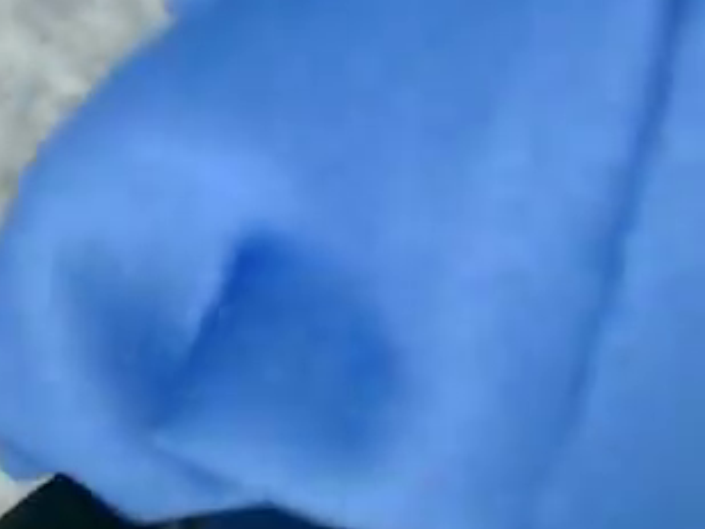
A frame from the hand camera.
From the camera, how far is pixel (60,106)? 10.0 cm
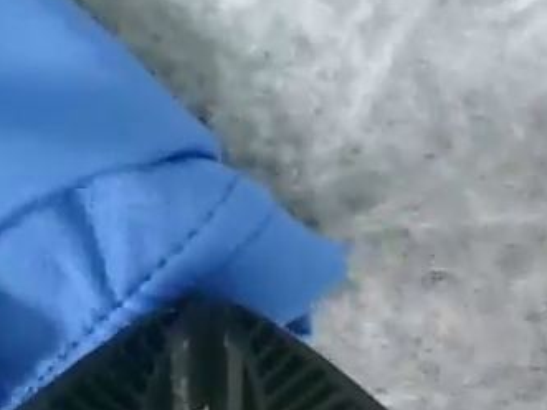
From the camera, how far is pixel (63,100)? 11.4 cm
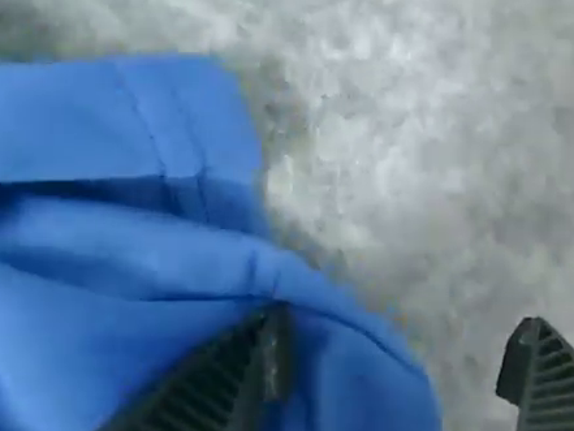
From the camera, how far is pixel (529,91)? 13.3 cm
